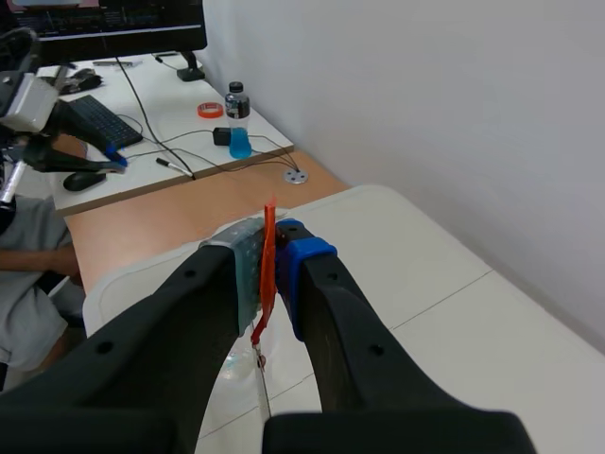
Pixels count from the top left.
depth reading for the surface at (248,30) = 1.245 m
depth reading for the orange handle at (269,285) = 0.122 m
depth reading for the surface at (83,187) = 0.980 m
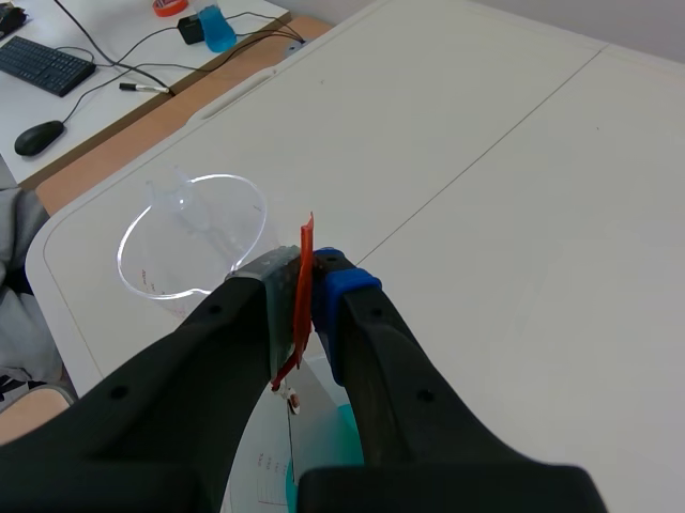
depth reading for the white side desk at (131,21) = 1.109 m
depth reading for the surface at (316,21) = 0.952 m
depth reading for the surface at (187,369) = 0.072 m
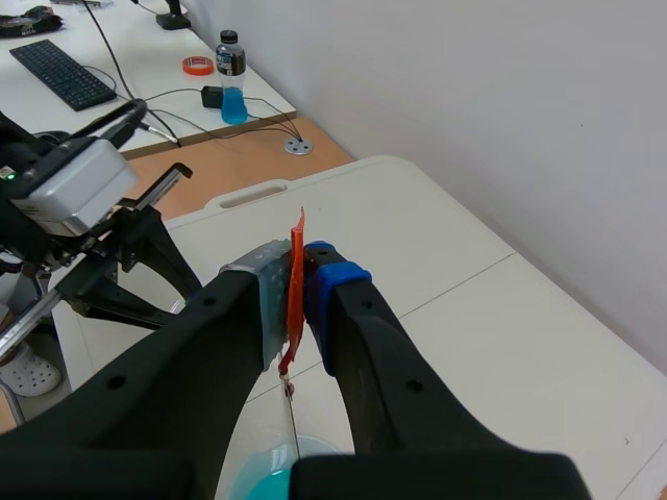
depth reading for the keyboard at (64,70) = 1.131 m
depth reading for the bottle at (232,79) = 1.005 m
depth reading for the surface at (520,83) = 0.623 m
